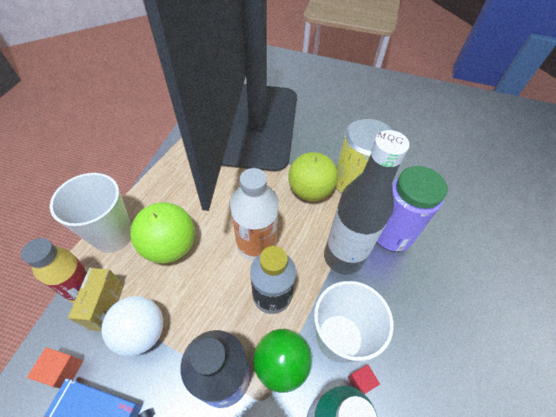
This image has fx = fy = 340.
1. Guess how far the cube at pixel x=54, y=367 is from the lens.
0.377 m
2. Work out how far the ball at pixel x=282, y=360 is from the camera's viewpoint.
0.357 m
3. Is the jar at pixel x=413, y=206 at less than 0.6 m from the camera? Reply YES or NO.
YES
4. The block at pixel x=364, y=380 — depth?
0.387 m
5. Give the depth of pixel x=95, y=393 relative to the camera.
0.370 m
